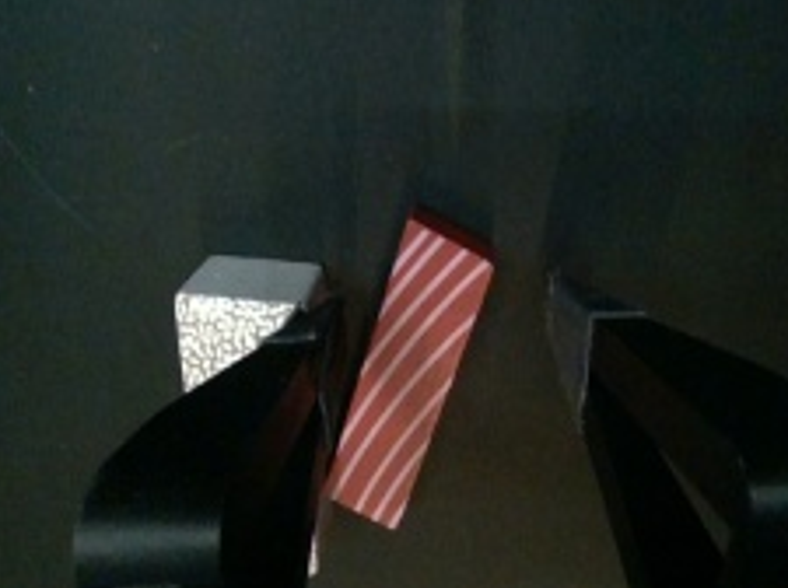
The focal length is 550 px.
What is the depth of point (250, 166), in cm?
15.3
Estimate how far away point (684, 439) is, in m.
0.085
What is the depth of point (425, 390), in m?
0.141
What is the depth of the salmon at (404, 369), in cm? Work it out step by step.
Real size ≈ 2.2 cm
Edge pixels: (367, 358), (450, 384)
Apparent size = sqrt((450 - 367)^2 + (384 - 358)^2) = 87 px
Distance from the camera = focal length * real size / apparent size = 550 * 2.2 / 87 = 13.9 cm
